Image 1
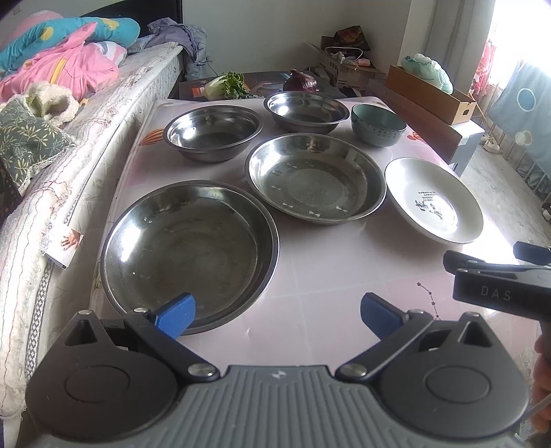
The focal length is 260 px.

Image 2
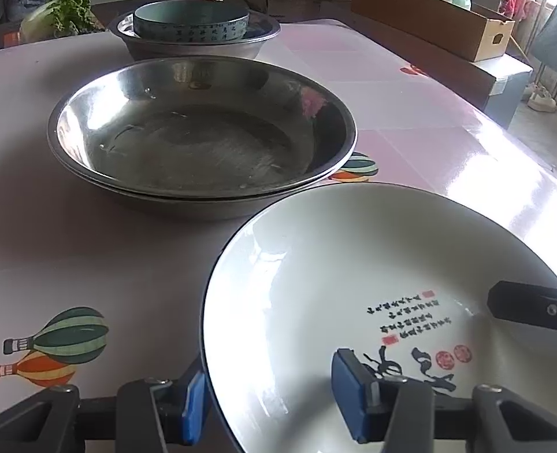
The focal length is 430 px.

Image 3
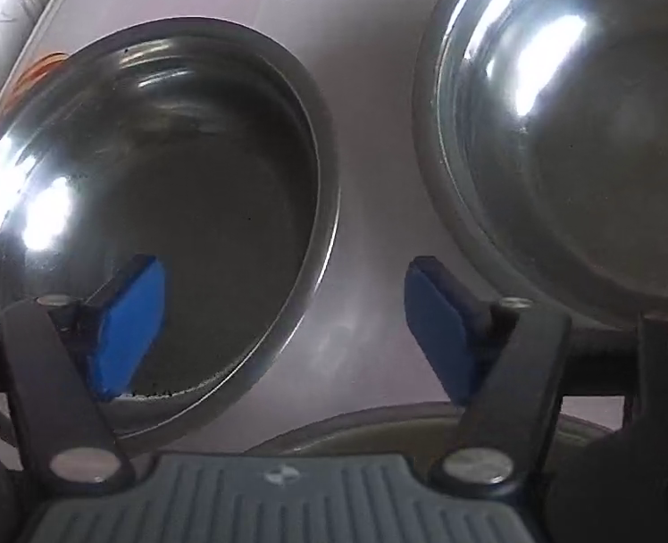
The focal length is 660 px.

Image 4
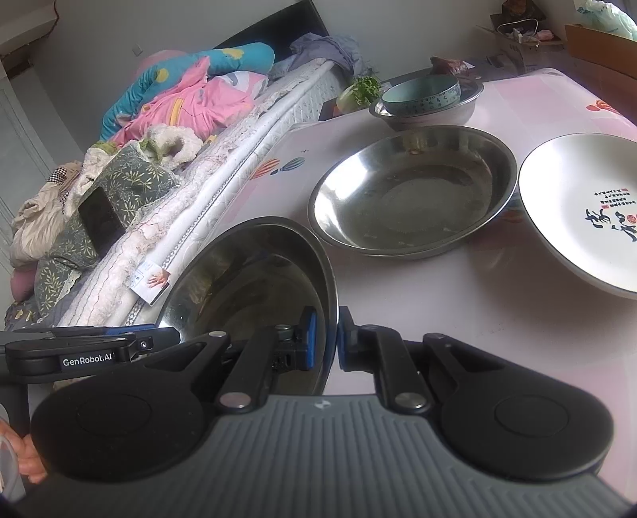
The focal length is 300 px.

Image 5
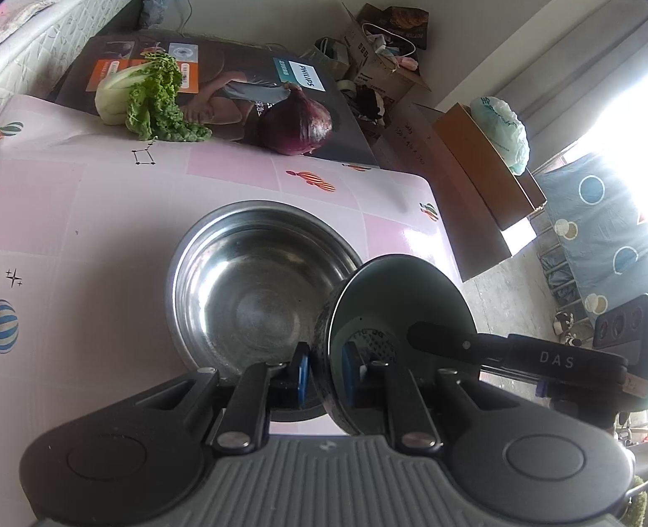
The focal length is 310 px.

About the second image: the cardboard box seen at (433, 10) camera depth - 0.930 m.
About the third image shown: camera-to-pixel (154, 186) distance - 0.254 m.
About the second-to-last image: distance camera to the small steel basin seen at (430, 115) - 0.319 m.
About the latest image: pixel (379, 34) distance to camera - 1.131 m.
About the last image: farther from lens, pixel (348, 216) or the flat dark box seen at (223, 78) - The flat dark box seen at (223, 78).
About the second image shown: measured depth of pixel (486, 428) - 0.071 m.
